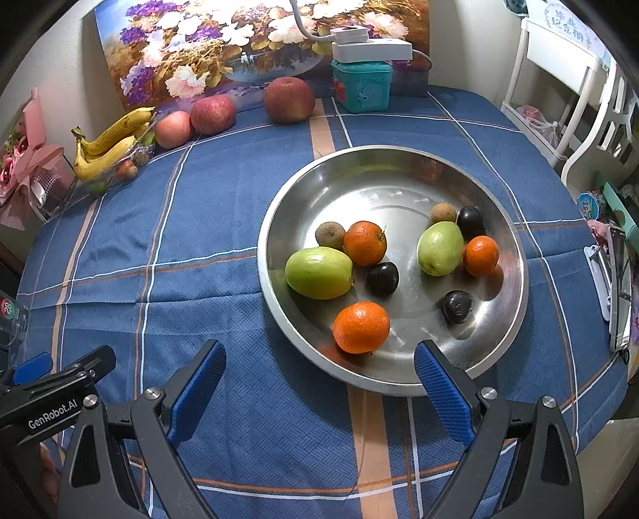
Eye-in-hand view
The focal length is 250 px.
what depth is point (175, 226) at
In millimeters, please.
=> Point (175, 226) sits about 246 mm away.
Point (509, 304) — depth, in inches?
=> Approximately 6.1 in.
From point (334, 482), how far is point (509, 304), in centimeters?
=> 19.5 cm or so.
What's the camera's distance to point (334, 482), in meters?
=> The camera is 0.131 m from point (334, 482).
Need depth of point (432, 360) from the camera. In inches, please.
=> About 3.6 in from the camera.
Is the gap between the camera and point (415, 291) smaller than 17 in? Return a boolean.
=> true
